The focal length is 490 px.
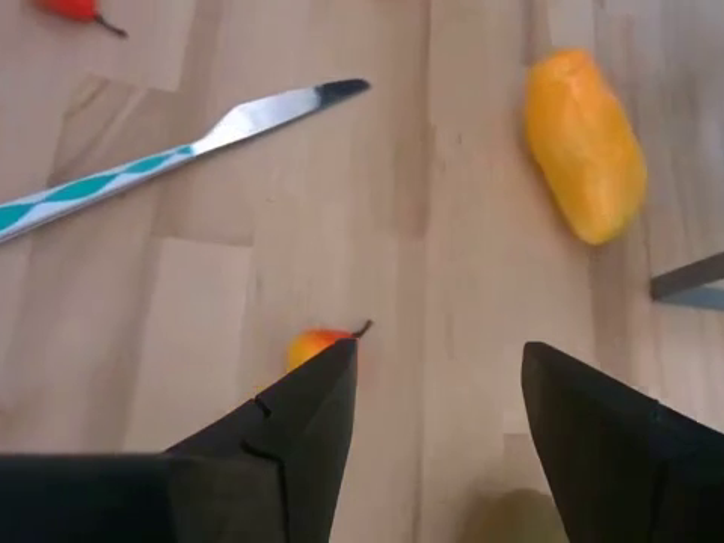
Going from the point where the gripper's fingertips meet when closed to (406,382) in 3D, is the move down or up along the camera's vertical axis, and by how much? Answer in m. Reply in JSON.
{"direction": "down", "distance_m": 0.038}

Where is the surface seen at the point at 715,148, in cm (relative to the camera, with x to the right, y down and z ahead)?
(28.0, -9.7, 36.3)

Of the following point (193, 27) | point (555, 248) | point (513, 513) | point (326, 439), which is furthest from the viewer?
point (555, 248)

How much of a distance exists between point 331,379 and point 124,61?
245 mm

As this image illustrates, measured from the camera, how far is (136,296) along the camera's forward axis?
0.760 ft

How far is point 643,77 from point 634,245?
5.69 inches

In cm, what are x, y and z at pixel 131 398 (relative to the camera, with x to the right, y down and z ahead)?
(-9.9, 5.5, 22.0)

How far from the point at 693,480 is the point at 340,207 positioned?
0.756 ft

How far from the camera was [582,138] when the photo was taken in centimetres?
26.8

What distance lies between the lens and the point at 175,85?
0.263m

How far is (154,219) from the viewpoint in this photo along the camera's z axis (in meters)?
0.243

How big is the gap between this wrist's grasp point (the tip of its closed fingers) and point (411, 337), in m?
0.152

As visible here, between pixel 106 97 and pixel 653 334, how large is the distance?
343mm

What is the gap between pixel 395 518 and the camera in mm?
234

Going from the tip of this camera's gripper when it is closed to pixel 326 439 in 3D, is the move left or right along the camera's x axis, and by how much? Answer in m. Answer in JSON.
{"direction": "left", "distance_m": 0.025}

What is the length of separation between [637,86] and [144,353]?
378mm

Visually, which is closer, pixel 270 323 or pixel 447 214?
pixel 270 323

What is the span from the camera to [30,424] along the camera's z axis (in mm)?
209

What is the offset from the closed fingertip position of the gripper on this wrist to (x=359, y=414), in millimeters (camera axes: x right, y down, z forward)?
(-20, 51, 135)

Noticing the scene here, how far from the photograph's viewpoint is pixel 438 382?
257 mm

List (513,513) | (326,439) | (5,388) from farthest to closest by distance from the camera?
1. (513,513)
2. (5,388)
3. (326,439)

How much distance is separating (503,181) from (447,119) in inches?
2.04

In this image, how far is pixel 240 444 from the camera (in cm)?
6.2

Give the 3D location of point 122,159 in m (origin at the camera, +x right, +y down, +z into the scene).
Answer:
(-0.115, -0.054, 0.247)

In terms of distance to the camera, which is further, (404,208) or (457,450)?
(404,208)

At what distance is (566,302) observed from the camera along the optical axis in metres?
0.290
